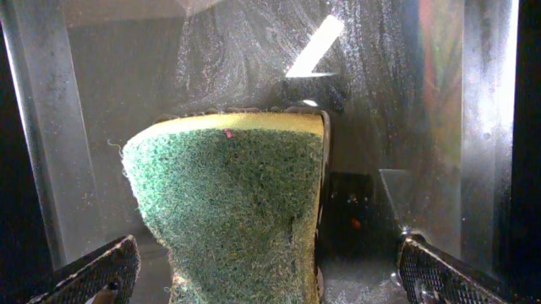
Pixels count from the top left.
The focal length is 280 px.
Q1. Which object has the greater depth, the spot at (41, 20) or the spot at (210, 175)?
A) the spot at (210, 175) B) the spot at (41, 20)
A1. B

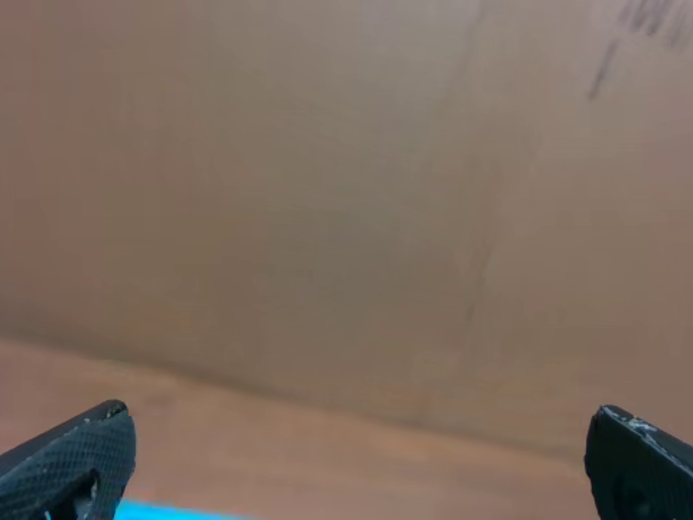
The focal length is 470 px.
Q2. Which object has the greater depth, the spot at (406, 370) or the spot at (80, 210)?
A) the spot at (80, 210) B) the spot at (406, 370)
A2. B

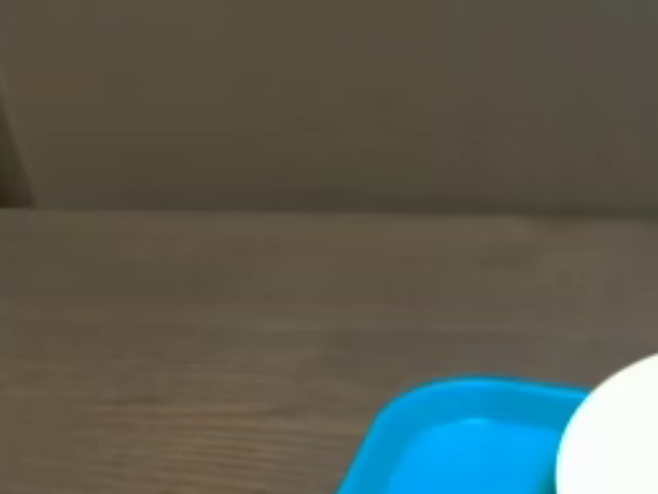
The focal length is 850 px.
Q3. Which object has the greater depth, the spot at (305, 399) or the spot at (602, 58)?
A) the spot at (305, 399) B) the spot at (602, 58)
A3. B

